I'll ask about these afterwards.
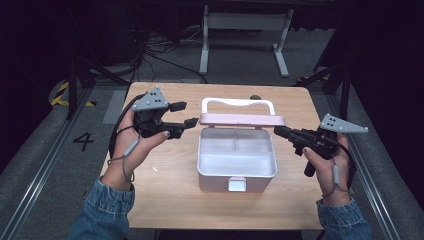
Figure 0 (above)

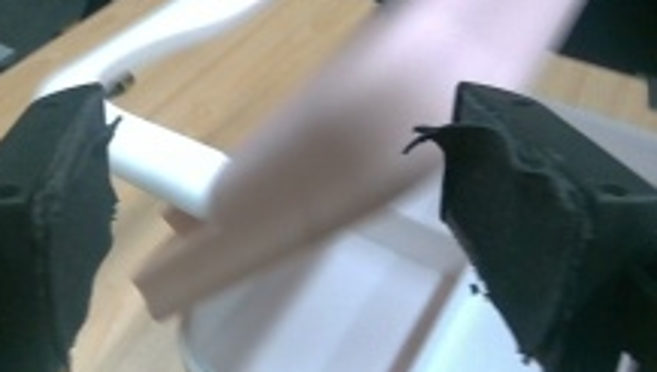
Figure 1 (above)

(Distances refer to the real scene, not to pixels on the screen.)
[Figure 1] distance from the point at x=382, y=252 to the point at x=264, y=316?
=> 6.7 centimetres
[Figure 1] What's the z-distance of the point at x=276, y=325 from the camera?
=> 27.3 centimetres
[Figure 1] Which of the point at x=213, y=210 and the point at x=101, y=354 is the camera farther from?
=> The point at x=101, y=354
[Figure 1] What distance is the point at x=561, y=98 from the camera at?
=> 55.9 centimetres
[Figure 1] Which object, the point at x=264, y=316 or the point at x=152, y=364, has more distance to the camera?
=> The point at x=152, y=364
